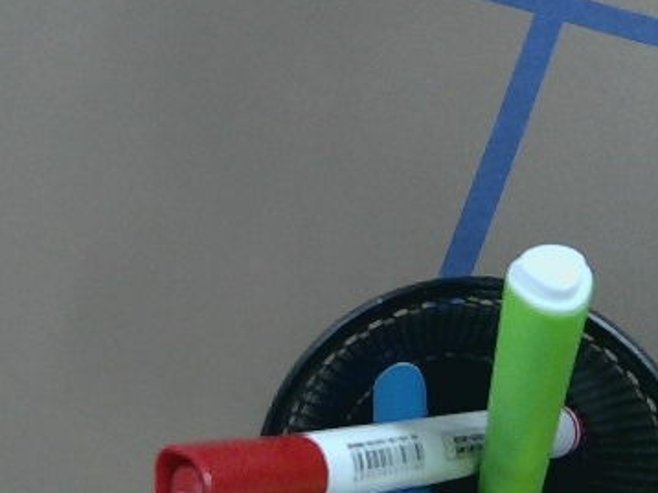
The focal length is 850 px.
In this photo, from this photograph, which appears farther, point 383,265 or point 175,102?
point 175,102

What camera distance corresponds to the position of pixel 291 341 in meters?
0.275

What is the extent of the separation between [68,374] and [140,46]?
0.120 metres

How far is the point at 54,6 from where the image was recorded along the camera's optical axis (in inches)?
12.43

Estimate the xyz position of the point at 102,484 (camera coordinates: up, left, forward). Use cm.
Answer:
(-7.7, 7.3, 27.2)

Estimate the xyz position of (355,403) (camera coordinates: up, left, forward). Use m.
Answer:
(-0.039, -0.007, 0.211)

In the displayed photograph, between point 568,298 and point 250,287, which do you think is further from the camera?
point 250,287

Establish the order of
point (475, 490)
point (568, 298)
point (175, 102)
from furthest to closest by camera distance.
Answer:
1. point (175, 102)
2. point (475, 490)
3. point (568, 298)

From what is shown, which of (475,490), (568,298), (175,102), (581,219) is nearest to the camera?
(568,298)

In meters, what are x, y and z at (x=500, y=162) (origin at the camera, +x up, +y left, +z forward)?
(0.028, -0.057, 0.281)

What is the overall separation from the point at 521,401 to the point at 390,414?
0.042 metres

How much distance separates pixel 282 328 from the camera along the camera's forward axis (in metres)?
0.277

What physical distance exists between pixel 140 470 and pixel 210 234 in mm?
80

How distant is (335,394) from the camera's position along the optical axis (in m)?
0.198

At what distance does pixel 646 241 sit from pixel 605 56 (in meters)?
0.064

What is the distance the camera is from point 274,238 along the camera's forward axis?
11.19 inches

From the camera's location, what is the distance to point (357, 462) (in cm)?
17.0

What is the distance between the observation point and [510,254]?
27.4 centimetres

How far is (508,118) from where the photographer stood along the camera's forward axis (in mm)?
284

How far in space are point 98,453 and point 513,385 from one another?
15.7 centimetres

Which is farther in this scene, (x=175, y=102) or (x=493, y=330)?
(x=175, y=102)

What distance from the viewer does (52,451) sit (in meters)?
0.276
